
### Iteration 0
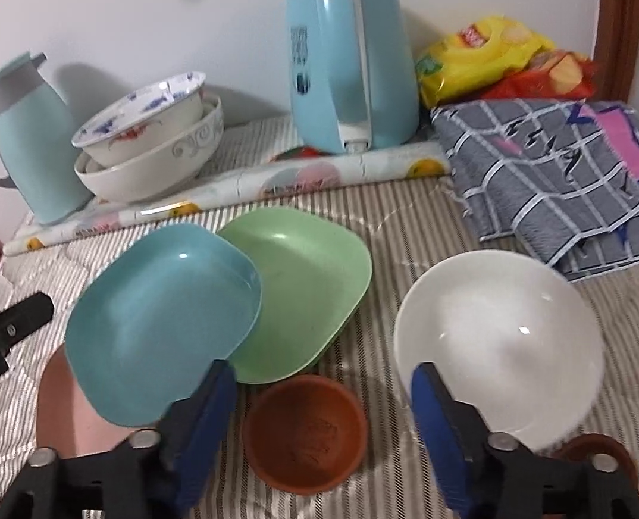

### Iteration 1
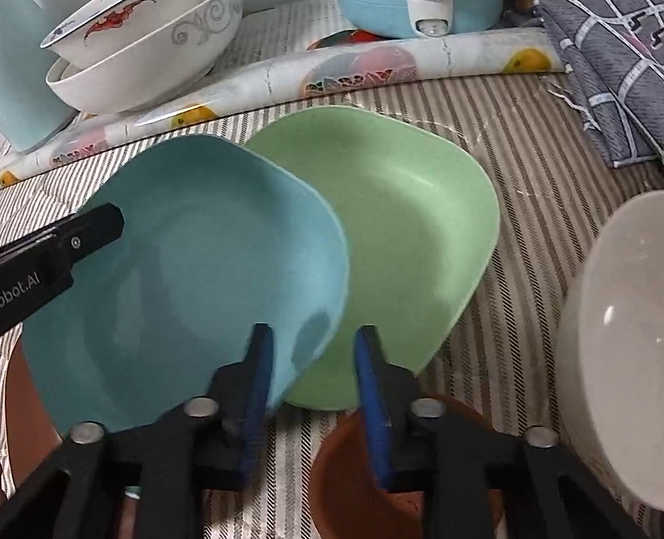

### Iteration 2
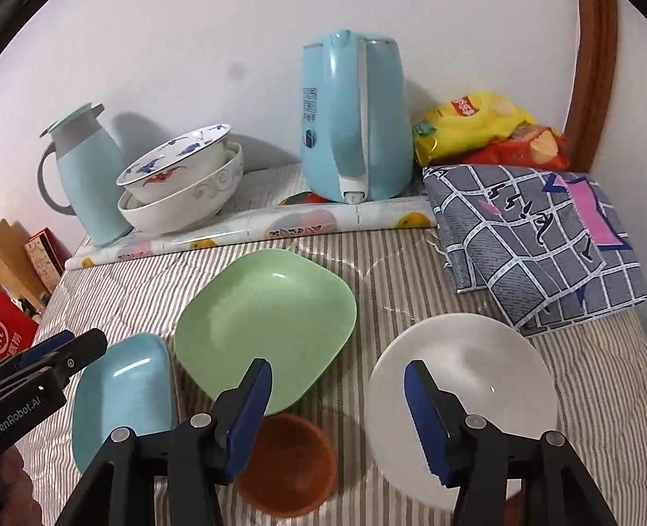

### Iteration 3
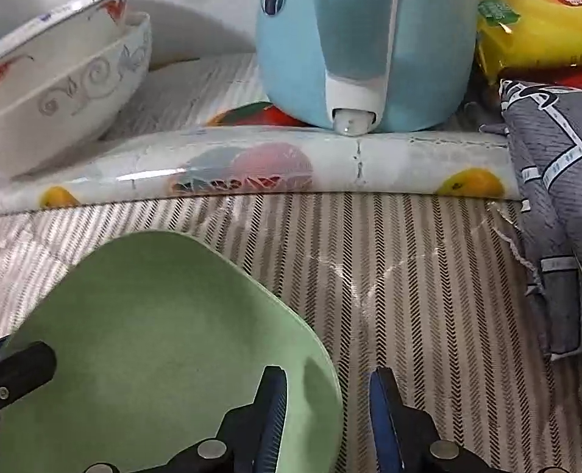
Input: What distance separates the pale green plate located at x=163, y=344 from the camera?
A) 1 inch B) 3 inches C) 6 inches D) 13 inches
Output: C
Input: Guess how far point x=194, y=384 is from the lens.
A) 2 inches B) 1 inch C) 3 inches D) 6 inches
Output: D
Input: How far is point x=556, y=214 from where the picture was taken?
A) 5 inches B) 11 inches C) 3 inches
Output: A
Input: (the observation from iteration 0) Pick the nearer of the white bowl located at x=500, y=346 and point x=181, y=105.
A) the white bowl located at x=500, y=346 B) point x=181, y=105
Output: A
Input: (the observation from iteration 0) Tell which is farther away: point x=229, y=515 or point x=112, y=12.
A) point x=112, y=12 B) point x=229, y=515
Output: A
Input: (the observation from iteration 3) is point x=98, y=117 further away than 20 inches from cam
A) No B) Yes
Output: A
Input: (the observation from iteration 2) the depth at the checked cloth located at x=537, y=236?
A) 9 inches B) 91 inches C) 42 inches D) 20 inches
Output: A
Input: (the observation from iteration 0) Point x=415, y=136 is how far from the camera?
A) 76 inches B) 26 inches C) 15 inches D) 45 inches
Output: C
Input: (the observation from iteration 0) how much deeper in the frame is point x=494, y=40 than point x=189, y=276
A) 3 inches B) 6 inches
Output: A
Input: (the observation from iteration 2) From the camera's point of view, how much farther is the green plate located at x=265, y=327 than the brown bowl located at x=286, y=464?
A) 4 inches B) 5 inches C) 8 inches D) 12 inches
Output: A
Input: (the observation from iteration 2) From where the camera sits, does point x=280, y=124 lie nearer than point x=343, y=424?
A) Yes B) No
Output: B
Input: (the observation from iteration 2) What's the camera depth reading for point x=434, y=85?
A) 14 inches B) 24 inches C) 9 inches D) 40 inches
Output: A
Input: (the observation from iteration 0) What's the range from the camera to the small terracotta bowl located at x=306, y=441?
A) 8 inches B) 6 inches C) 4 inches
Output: A
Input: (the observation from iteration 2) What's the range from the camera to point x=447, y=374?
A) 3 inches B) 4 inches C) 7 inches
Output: C
